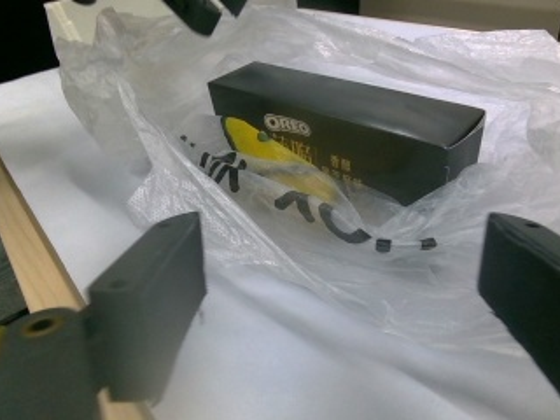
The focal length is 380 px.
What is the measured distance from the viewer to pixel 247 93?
24.5 cm

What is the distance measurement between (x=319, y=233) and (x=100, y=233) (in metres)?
0.14

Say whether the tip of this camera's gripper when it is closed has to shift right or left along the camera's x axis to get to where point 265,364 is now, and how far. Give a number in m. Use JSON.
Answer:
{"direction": "left", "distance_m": 0.023}

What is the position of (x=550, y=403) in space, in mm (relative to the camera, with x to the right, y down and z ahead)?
(95, 68, 127)

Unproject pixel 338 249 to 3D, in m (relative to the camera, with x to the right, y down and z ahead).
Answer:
(0.030, 0.020, 0.192)

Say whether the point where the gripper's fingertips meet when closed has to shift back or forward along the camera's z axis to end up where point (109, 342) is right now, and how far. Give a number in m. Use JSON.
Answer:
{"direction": "back", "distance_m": 0.043}

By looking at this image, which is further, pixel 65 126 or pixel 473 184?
pixel 65 126

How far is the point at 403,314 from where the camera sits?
0.17 m

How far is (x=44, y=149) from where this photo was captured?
35.7 cm

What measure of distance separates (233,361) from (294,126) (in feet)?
0.45

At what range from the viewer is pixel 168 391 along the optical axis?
0.516 ft

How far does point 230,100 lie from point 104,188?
4.55 inches

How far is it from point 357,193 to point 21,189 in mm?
259

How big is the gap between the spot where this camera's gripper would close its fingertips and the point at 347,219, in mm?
76

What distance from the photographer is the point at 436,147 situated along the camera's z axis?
0.564 feet

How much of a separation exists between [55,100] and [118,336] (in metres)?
0.47

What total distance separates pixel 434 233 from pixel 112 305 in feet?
0.49

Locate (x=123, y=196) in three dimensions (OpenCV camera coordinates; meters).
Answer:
(-0.109, -0.009, 0.275)

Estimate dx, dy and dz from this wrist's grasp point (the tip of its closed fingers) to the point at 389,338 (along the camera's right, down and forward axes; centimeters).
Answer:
(2.9, 4.8, 4.5)

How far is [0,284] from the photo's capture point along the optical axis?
1.29 m

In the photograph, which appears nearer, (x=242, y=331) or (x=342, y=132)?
(x=242, y=331)

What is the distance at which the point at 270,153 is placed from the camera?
0.23m

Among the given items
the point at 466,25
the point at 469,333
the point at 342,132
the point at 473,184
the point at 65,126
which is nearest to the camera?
the point at 469,333

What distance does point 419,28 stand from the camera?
487 mm

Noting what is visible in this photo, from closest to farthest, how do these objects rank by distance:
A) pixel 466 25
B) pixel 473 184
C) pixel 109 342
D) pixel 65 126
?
pixel 109 342 → pixel 473 184 → pixel 65 126 → pixel 466 25

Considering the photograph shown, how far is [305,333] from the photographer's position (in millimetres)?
166

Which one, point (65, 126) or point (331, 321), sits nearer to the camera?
point (331, 321)
